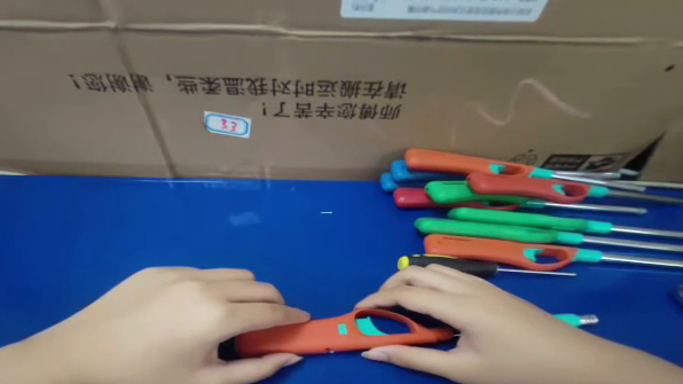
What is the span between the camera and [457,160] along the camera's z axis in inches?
15.98

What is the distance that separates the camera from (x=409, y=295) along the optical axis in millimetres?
230

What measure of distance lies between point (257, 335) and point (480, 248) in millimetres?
221

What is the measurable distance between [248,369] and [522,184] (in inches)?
13.08

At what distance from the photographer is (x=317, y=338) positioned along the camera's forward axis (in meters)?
0.220

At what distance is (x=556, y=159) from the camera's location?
0.459m

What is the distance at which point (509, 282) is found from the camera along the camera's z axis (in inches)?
12.11

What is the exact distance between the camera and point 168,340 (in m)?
0.155

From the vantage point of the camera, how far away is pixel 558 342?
7.52 inches

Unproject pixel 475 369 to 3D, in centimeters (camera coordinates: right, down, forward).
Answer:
(8.2, 13.8, 19.8)

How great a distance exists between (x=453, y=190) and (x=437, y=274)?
0.152 metres

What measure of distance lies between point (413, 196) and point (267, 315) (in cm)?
25.1

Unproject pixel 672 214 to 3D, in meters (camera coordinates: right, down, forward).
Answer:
(0.365, 0.037, 0.447)

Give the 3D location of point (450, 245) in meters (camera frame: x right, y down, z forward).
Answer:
(0.097, 0.063, 0.330)

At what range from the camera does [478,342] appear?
0.200m

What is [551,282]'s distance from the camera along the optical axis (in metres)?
0.316
